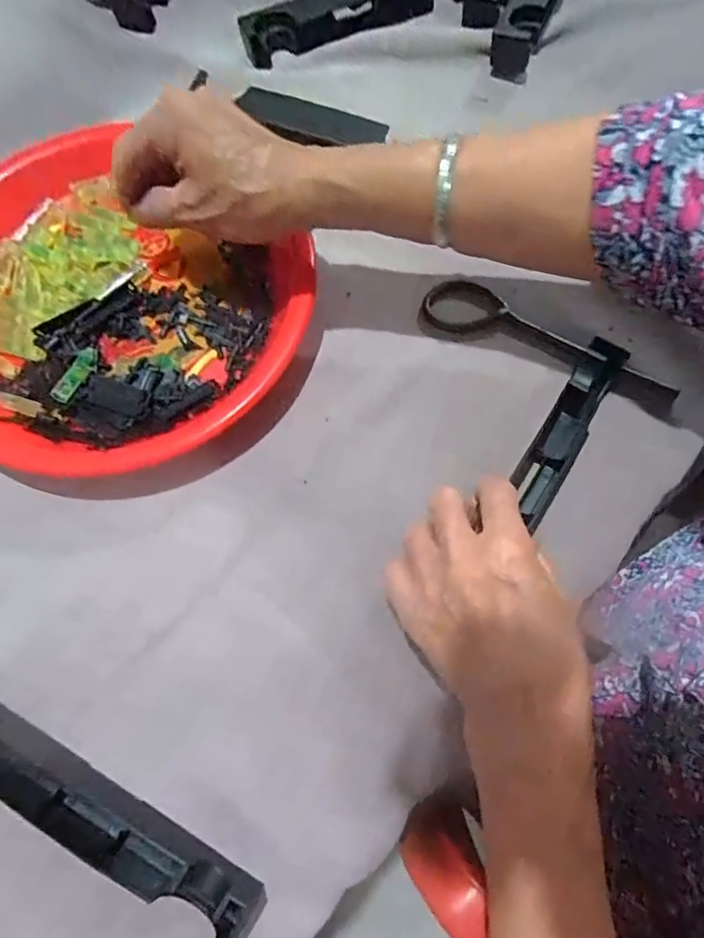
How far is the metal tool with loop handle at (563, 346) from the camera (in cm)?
35.3
